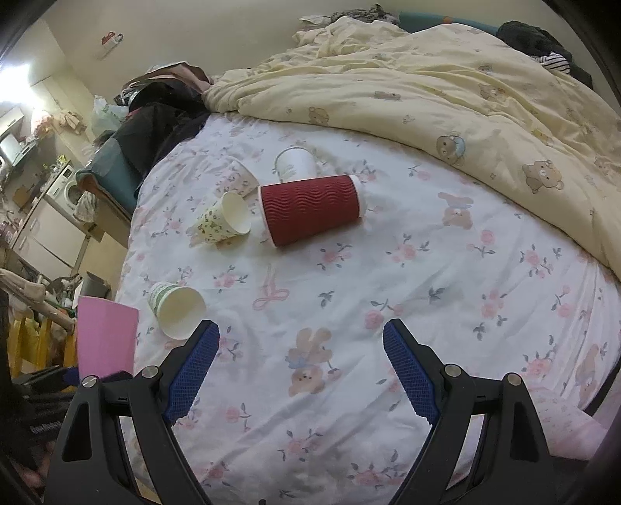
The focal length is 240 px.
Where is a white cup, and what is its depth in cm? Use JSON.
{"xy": [296, 164], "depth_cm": 34.4}
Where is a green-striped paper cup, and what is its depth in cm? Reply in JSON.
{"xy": [177, 309], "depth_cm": 27.2}
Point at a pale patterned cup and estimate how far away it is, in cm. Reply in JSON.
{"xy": [241, 179], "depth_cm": 38.4}
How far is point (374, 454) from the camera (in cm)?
15.2
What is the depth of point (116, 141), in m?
0.498
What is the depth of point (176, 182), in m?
0.533
